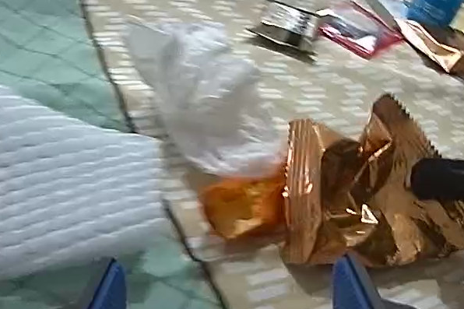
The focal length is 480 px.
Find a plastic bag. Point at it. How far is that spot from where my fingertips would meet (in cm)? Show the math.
Where the fingertips would meet: at (233, 270), depth ≈ 13.1 cm
Plastic bag: at (209, 94), depth ≈ 22.3 cm
Forward = object depth − fingertip depth = 22.3 − 13.1 = 9.2 cm
Right of the fingertips ≈ -1.2 cm
Down from the fingertips ≈ -5.9 cm
Distance = √(forward² + right² + down²) = √(9.2² + (-1.2)² + (-5.9)²) = 11.0 cm
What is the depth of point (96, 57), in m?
0.258
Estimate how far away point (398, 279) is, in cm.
18.7
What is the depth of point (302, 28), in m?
0.334
